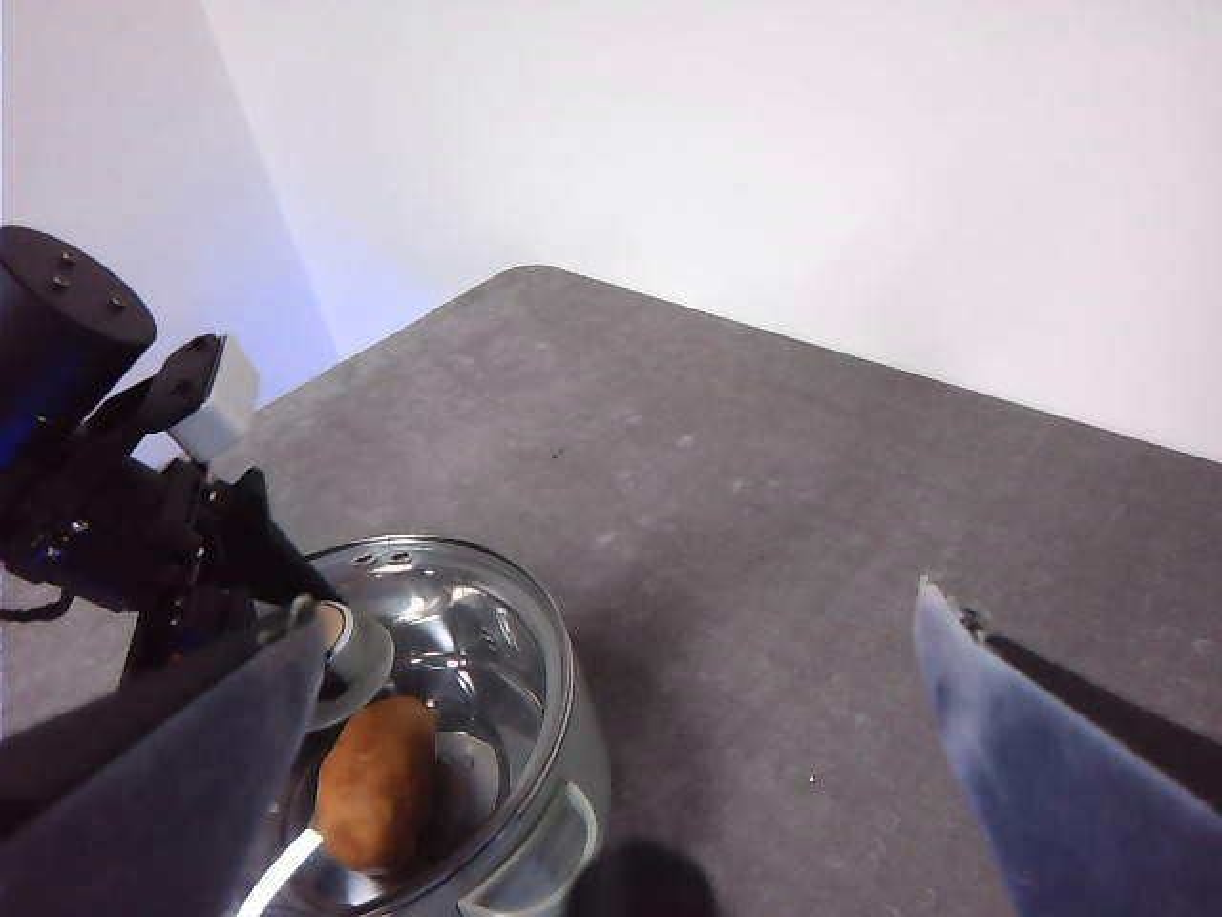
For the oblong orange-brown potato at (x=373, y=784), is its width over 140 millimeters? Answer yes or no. no
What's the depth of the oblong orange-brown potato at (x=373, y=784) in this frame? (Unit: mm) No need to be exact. 442 millimeters
